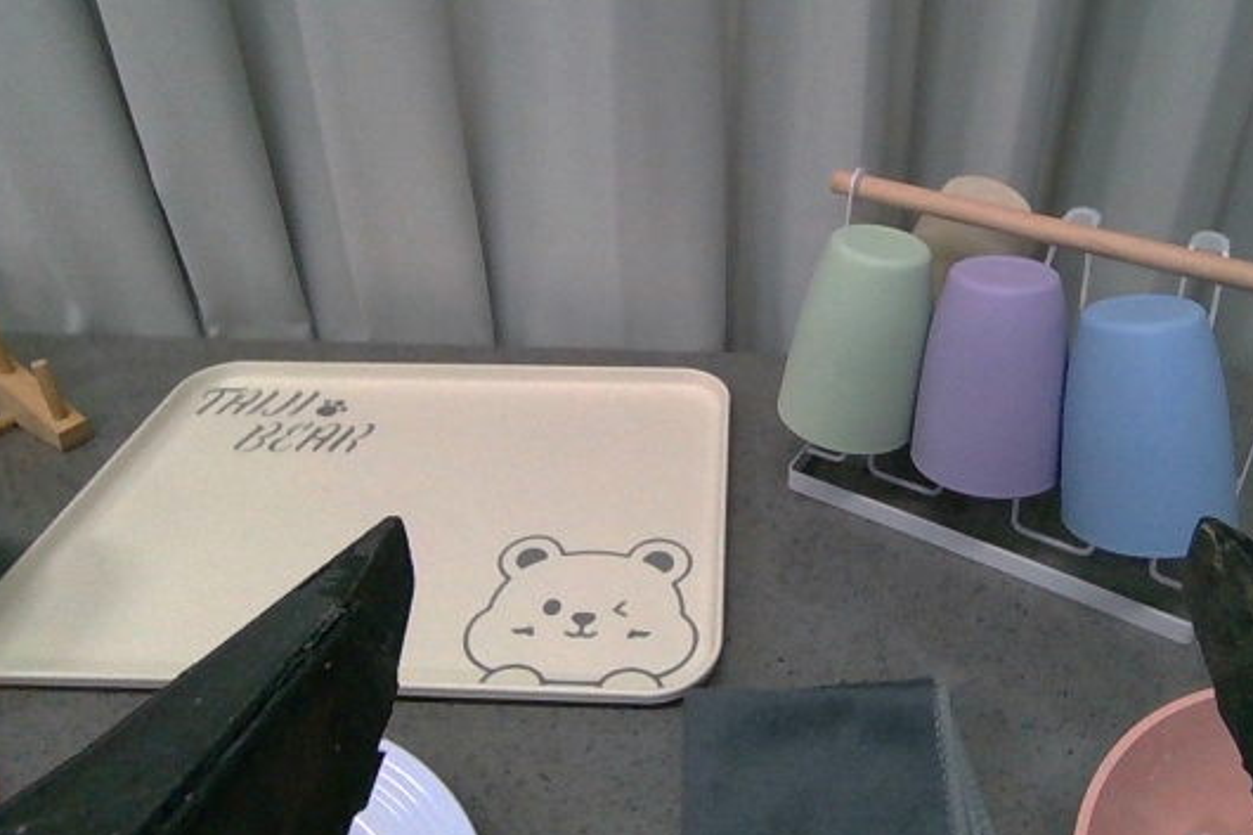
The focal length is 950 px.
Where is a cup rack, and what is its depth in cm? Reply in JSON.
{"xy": [1017, 538], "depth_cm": 51.0}
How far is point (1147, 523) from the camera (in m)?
0.43
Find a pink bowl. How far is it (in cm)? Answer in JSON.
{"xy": [1138, 793], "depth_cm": 31.7}
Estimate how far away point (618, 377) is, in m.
0.67
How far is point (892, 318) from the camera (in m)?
0.47
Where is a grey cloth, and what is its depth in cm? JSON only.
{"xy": [845, 786], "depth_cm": 38.7}
